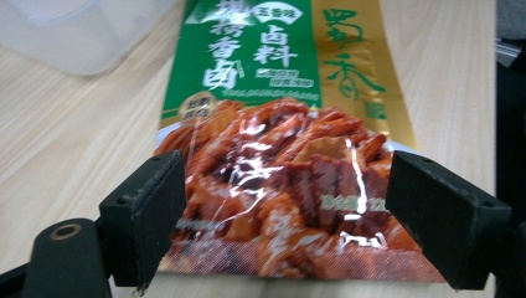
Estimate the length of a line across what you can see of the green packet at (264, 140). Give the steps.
Actual size: about 15.6 cm
Endpoints: (159, 140), (414, 140)
Apparent size = 414 - 159 = 255 px
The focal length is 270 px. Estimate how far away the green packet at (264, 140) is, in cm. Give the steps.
Distance from the camera = focal length * actual size / apparent size = 270 * 15.6 / 255 = 16.5 cm
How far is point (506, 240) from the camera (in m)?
0.063
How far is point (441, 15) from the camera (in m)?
0.236
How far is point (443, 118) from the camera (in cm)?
18.0
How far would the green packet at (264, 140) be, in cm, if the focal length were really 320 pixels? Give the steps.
Distance from the camera = focal length * actual size / apparent size = 320 * 15.6 / 255 = 19.6 cm
